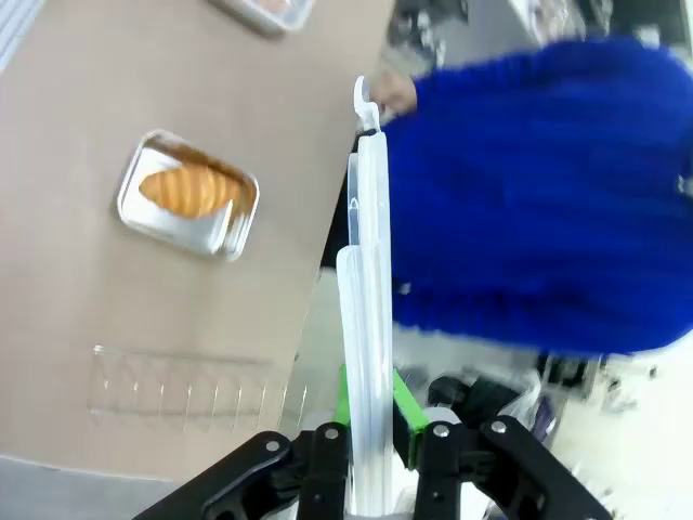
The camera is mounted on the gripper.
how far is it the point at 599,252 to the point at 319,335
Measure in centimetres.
Around 152.6 cm, point to point.
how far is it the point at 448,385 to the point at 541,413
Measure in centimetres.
Around 60.0 cm, point to point.
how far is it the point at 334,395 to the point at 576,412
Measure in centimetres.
Around 354.8 cm, point to point.
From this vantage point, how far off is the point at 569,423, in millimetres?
I'd estimate 3911 mm.
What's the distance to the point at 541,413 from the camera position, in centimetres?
Depth: 199.3 cm.
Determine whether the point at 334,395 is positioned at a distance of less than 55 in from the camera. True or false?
False
